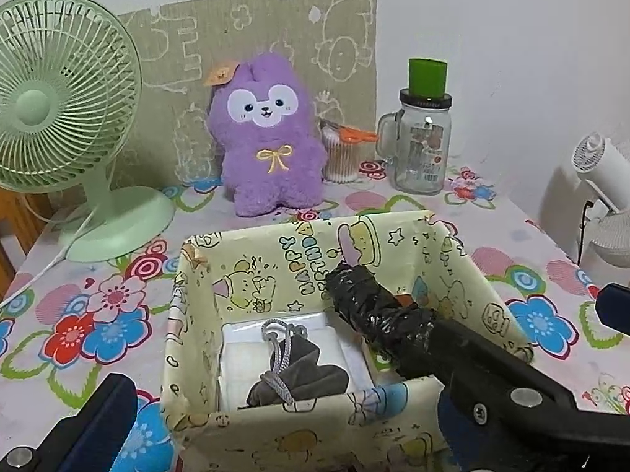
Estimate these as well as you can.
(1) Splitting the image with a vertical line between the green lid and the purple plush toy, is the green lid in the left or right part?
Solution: Right.
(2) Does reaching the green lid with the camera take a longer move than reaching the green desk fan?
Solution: Yes.
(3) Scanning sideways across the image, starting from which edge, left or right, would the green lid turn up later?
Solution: Left.
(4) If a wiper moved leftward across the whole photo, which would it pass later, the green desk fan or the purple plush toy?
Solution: The green desk fan.
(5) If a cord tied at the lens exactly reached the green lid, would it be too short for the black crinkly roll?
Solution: No.
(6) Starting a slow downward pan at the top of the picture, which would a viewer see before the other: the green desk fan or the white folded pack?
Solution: The green desk fan.
